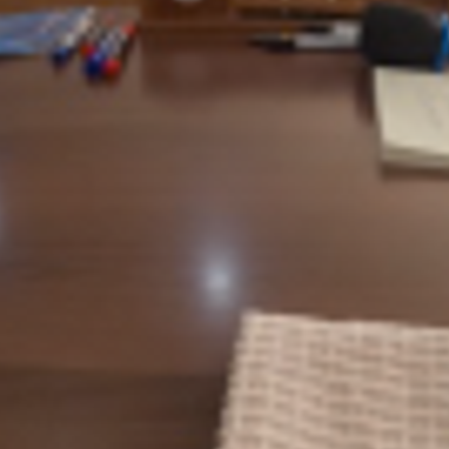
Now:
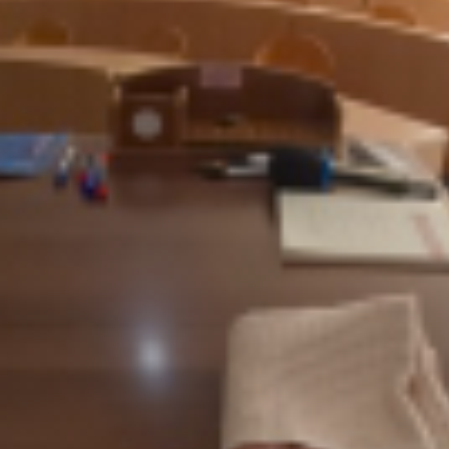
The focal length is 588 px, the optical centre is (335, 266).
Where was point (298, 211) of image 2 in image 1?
[404, 96]
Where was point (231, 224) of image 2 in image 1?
[306, 115]
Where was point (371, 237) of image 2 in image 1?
out of view
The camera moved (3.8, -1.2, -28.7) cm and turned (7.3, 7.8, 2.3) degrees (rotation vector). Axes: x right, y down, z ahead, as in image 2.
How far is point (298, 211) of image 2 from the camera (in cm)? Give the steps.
Match in image 1: (404, 96)
Lens distortion: too large to triangulate
Depth ≈ 82.1 cm
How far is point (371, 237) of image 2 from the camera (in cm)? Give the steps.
Match in image 1: out of view, so can't triangulate
Depth ≈ 77.8 cm
